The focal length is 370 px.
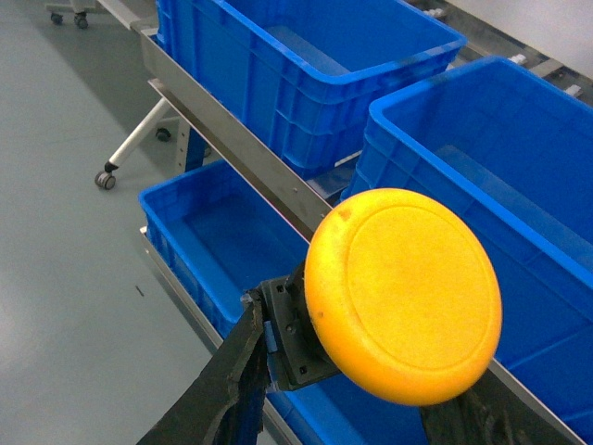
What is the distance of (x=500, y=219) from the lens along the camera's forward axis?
0.32 meters

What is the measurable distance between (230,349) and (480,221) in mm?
317

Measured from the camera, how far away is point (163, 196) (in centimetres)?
93.5

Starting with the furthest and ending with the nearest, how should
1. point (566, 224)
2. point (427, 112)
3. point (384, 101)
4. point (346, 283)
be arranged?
point (566, 224), point (427, 112), point (384, 101), point (346, 283)

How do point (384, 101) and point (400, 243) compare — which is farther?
point (384, 101)

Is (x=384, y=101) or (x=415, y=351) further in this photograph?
(x=384, y=101)

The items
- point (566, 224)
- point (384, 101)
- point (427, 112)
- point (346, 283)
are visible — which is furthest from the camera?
point (566, 224)

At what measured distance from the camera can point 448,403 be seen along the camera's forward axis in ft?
0.23

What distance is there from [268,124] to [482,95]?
1.115ft

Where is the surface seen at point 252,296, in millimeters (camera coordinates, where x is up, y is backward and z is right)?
(-19, -103, -14)

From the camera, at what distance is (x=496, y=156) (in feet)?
1.99

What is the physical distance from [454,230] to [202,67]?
0.59 metres

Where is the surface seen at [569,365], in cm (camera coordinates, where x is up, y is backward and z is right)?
(-12.5, -33.6, 24.6)

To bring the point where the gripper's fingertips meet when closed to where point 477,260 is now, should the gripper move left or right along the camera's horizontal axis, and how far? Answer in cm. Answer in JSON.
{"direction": "right", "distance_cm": 2.4}

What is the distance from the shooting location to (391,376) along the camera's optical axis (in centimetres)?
5.7

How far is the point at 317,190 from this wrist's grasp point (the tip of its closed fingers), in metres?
0.40

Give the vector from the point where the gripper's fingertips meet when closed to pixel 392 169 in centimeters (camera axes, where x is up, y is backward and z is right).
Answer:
(8.7, -28.6, 8.6)

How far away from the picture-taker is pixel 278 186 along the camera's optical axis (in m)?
0.55

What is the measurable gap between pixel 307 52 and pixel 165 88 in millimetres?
296

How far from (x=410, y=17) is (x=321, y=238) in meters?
0.68

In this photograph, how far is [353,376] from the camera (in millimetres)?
67

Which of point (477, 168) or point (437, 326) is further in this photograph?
point (477, 168)

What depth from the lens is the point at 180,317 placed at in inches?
43.02

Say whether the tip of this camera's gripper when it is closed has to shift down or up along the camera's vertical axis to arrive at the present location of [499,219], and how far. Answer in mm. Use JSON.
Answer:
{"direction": "up", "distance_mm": 32}

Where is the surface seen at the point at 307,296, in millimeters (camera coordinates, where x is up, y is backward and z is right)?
(-13, -74, 1)

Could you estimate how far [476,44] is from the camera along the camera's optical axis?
1.11 meters
